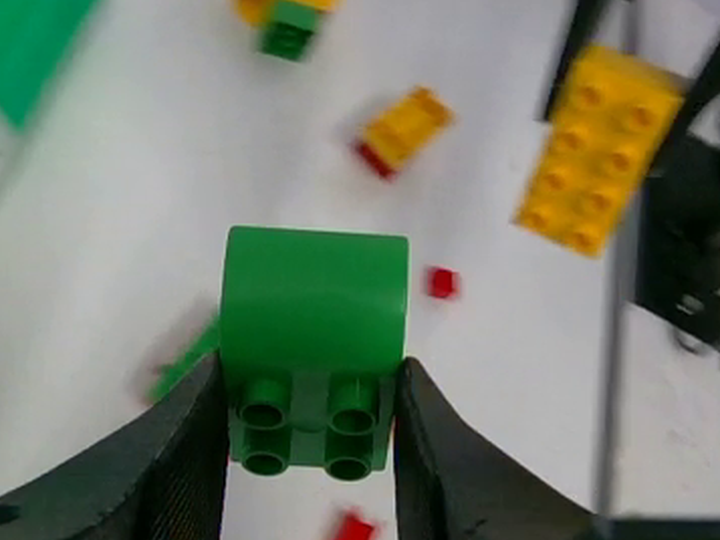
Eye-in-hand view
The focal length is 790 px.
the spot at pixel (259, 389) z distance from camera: 140 millimetres
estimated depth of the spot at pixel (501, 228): 537 millimetres
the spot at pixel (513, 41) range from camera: 635 millimetres
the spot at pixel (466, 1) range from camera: 628 millimetres
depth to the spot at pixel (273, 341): 138 millimetres
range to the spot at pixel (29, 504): 79 millimetres
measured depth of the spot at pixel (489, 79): 598 millimetres
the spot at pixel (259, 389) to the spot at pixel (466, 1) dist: 550 millimetres
